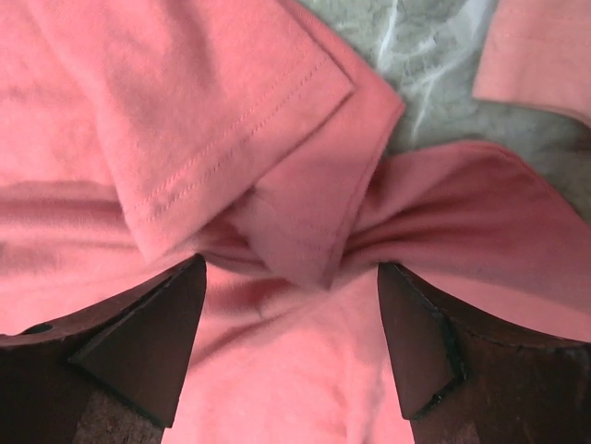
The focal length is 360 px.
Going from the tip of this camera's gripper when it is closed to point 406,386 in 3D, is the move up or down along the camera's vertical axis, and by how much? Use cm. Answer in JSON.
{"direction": "down", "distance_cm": 3.0}

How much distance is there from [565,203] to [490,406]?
0.108 metres

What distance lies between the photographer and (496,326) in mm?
77

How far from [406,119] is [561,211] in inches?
2.74

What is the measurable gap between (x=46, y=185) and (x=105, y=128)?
2.07 inches

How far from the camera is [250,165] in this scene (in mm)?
140

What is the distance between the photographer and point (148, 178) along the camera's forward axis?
13.7 cm

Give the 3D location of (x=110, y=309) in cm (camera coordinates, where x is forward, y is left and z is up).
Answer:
(8.8, 4.7, -2.2)

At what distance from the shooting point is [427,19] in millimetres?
121

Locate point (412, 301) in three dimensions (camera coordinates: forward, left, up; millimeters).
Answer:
(100, -30, -22)

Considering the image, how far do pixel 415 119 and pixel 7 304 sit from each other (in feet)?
0.750

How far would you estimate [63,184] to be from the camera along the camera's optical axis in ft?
0.525

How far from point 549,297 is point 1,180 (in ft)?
0.805

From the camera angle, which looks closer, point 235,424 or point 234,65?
point 234,65

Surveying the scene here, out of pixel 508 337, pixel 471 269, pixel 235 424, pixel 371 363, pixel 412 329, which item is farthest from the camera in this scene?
pixel 235 424

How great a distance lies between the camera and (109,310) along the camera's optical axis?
0.088 metres

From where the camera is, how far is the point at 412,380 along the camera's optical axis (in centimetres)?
10.1

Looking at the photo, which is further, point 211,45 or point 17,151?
point 17,151

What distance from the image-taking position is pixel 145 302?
0.309 ft

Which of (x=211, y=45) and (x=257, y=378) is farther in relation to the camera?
(x=257, y=378)

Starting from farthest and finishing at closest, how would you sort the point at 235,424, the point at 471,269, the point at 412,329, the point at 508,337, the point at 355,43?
the point at 235,424
the point at 471,269
the point at 355,43
the point at 412,329
the point at 508,337

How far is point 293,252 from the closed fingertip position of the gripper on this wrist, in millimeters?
6

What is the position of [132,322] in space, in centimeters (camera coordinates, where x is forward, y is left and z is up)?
(8.6, 4.1, -2.4)

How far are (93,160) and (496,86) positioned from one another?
161 millimetres

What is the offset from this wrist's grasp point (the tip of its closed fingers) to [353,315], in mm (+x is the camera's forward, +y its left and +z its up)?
(25, -29, -27)

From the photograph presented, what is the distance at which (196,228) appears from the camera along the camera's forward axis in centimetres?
14.5

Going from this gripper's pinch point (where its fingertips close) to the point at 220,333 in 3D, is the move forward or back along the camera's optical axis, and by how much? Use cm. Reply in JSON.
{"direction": "forward", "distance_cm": 3.7}
